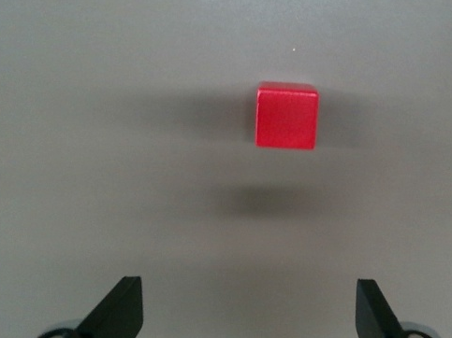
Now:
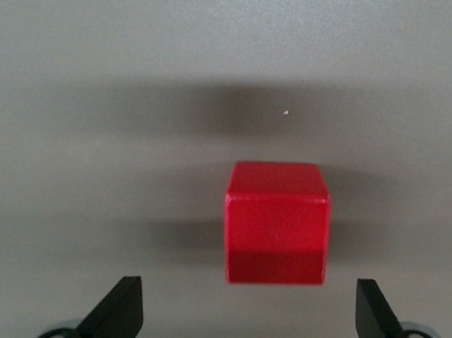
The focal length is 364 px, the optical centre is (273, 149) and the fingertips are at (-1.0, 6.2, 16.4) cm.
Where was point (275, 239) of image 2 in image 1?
[285, 119]
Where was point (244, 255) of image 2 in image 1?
[267, 127]
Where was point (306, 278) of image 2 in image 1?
[303, 143]
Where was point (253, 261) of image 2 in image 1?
[272, 132]
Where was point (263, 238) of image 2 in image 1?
[278, 118]
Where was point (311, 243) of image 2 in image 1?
[307, 121]
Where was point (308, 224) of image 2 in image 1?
[305, 109]
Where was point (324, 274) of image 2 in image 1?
[314, 140]
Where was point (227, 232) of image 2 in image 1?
[258, 113]
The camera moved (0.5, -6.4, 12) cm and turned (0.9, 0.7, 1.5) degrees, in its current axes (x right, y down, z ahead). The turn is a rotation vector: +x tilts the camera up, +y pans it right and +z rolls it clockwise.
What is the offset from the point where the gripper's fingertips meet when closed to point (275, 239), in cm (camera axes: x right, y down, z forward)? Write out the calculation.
In image 1: (285, 119)
Lens distortion: small
With the camera's turn undone = (285, 119) rotated by (-0.9, -0.7, -1.5) degrees = (280, 125)
Disparity in y = 125 - 239 = -114 px
Pixels from centre = 125 - 149 = -24 px
Depth = (focal length × move down - pixels from centre × move ahead) / disparity = (364 × (-6.4) - (-24) × 12) / (-114) = (-2329.6 - (-288)) / (-114) = -2041.6 / (-114) = 17.9 cm
Right of the camera = (x - centre x) × depth / focal length = (275 - 273) × 17.9 / 364 = 0.1 cm
Down from the camera = (y - centre y) × depth / focal length = (239 - 149) × 17.9 / 364 = 4.4 cm
From the fingertips = (right, down, depth) - fingertips = (0.1, 4.4, 17.9) - (-1.0, 6.2, 16.4) = (1.1, -1.8, 1.5) cm
Between the fingers? no
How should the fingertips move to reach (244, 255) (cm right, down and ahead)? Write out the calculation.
In image 1: (267, 127)
Lens distortion: small
With the camera's turn undone = (267, 127) rotated by (-0.9, -0.7, -1.5) degrees = (262, 133)
Disparity in y = 133 - 255 = -122 px
Pixels from centre = 133 - 149 = -16 px
Depth = (focal length × move down - pixels from centre × move ahead) / disparity = (364 × (-6.4) - (-16) × 12) / (-122) = (-2329.6 - (-192)) / (-122) = -2137.6 / (-122) = 17.5 cm
Right of the camera = (x - centre x) × depth / focal length = (244 - 273) × 17.5 / 364 = -1.4 cm
Down from the camera = (y - centre y) × depth / focal length = (255 - 149) × 17.5 / 364 = 5.1 cm
From the fingertips = (right, down, depth) - fingertips = (-1.4, 5.1, 17.5) - (-1.0, 6.2, 16.4) = (-0.4, -1.1, 1.1) cm
Between the fingers? maybe
